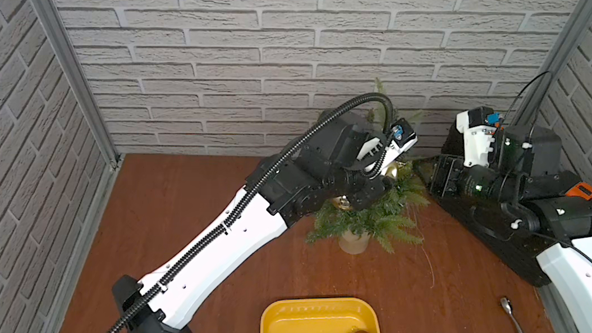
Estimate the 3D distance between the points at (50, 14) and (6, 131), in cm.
29.6
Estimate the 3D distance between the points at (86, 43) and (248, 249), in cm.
79.2
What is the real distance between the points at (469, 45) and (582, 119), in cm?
30.6
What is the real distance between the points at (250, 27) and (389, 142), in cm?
56.1
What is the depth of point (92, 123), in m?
1.129
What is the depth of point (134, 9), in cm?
92.2
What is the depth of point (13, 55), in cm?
81.5
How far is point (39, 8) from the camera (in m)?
0.881
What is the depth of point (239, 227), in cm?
47.5
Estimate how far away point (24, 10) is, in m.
0.852
